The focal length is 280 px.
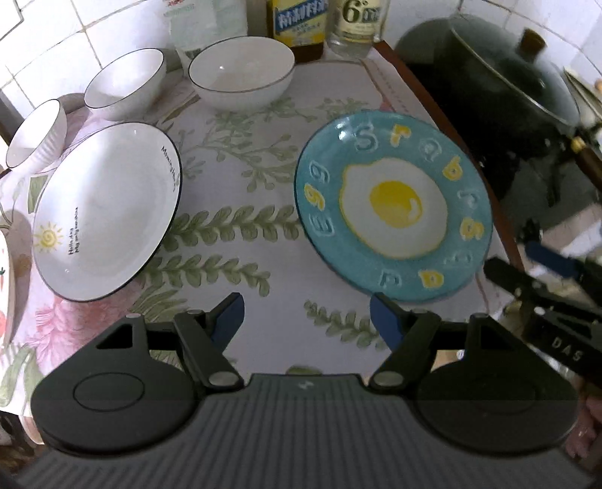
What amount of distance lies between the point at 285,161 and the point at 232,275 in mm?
138

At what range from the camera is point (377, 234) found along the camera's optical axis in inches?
10.89

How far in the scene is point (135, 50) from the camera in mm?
266

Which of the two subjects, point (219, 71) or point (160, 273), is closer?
point (160, 273)

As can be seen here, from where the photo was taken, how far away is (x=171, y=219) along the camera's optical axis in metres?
0.235

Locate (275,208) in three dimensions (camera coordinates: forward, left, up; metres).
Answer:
(0.291, 0.033, 0.031)

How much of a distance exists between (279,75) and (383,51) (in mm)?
212

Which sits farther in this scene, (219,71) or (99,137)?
(219,71)

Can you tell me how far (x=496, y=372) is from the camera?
0.181ft

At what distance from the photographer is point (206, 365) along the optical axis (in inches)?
2.64

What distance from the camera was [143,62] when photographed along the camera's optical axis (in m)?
0.289

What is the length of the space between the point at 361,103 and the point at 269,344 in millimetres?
317

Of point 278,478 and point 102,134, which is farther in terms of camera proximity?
point 102,134

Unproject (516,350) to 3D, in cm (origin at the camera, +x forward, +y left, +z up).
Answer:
(6.2, -6.1, -3.3)

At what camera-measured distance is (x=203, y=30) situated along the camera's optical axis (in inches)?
10.07

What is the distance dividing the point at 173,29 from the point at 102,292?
0.301 meters

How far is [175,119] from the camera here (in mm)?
316
